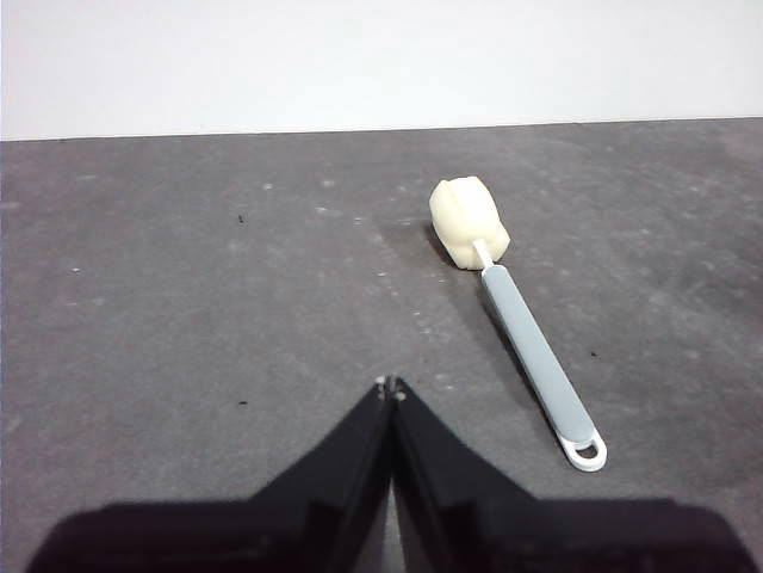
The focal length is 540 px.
> The handle — how wide is it in reality? Roughly is fine. Use a full sentence.
For the handle, the width is 19 mm.
> camera to the handle distance pls
Roughly is fine. Use a full sentence.
The distance from the camera to the handle is 278 mm.
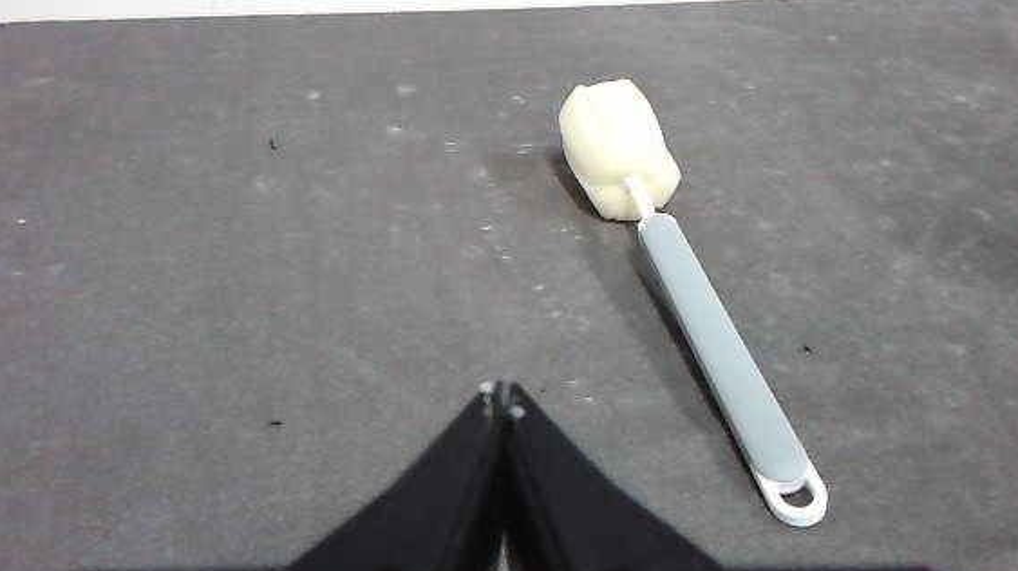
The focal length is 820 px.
> camera to the handle distance pls
Roughly is fine. Use a full sentence.
The distance from the camera to the handle is 277 mm.
